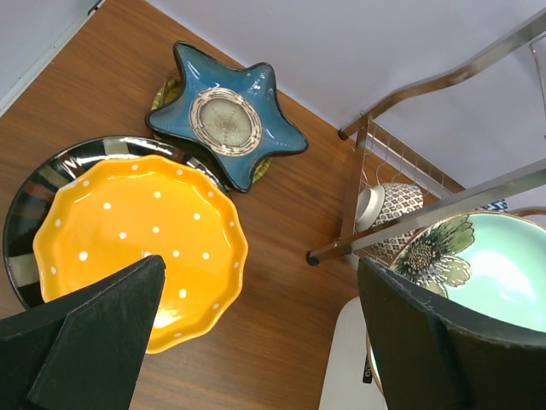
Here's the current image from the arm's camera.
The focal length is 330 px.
[request] Operator question: is the blue star-shaped plate @ [224, 114] on the right of the gripper?
A: No
B: Yes
[reply] A
[request] What is the fingertip distance to the orange plate @ [131, 209]?
A: 39.7 cm
B: 23.8 cm
[reply] B
[request] After a 10 cm push forward along its pointing axis, is the end effector still shy of the blue star-shaped plate @ [224, 114]?
A: No
B: Yes
[reply] B
